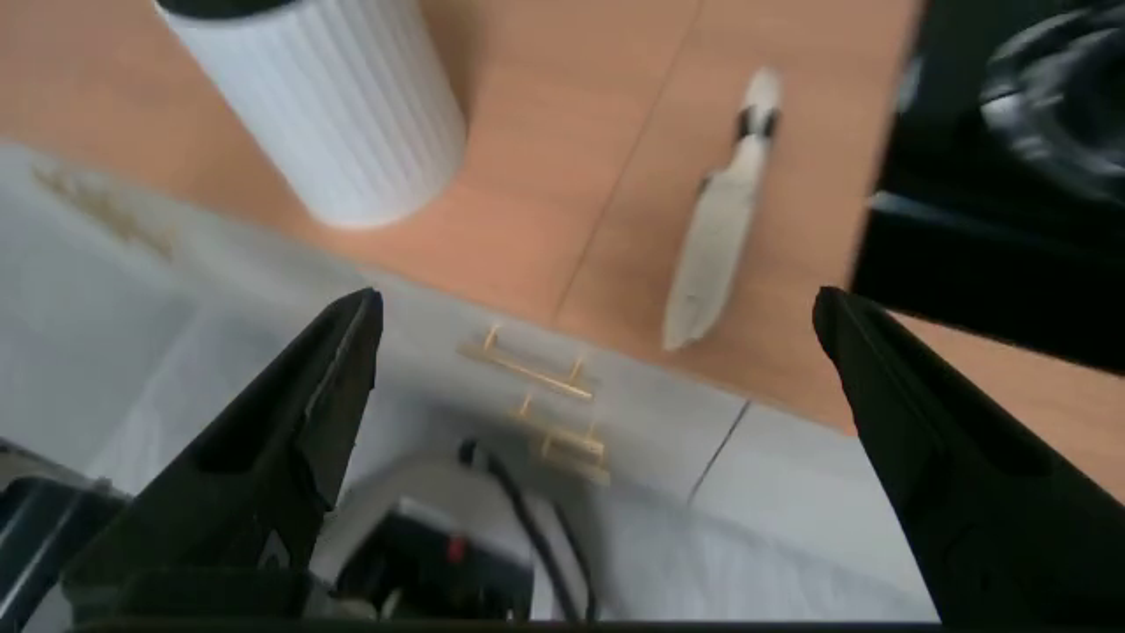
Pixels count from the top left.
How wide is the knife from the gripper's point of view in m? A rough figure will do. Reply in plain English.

It's about 0.04 meters across.

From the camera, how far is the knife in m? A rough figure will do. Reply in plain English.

Estimated at 0.43 meters.

